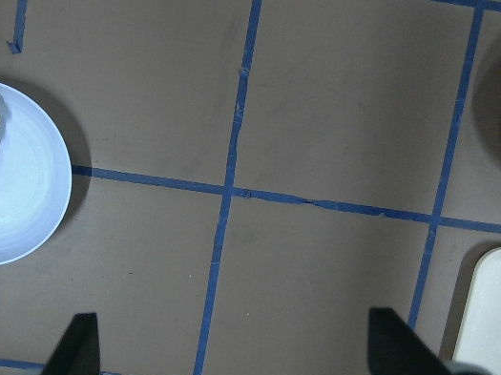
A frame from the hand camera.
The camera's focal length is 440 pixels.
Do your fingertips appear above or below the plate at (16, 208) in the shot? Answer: below
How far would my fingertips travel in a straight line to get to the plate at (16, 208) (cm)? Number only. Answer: 39.8
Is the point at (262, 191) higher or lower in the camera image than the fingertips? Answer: higher
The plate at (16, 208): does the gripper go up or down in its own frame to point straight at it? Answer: down
